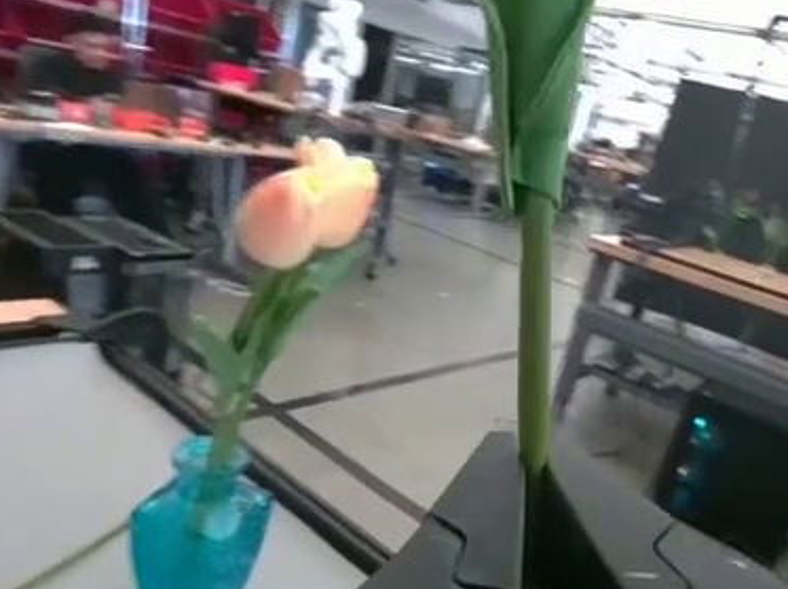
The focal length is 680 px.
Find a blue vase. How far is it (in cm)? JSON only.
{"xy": [201, 522], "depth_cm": 41.0}
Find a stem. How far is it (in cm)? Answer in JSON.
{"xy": [535, 271], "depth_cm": 9.6}
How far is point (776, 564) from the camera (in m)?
2.242
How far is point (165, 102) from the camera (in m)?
3.229
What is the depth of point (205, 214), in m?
3.932
